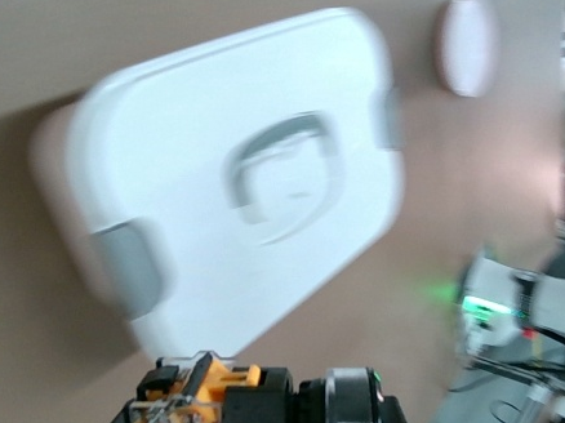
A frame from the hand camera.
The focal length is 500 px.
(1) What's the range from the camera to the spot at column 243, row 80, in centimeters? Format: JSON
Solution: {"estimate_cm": 38.1}
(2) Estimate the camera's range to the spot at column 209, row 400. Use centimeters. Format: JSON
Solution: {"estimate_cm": 13.9}
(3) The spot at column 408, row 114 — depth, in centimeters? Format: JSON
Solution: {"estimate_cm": 84.6}
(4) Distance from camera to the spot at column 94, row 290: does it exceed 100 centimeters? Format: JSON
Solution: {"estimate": false}
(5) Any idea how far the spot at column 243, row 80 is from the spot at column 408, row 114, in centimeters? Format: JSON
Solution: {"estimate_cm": 52.9}
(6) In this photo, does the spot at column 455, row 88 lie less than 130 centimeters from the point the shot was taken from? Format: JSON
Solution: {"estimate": true}
